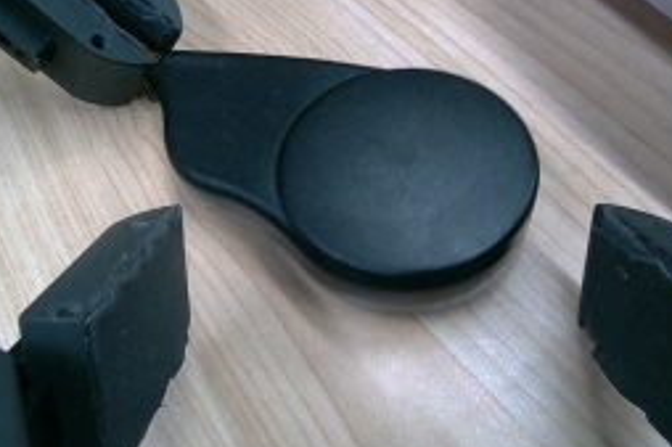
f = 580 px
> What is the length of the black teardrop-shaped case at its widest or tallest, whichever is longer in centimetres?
7 centimetres
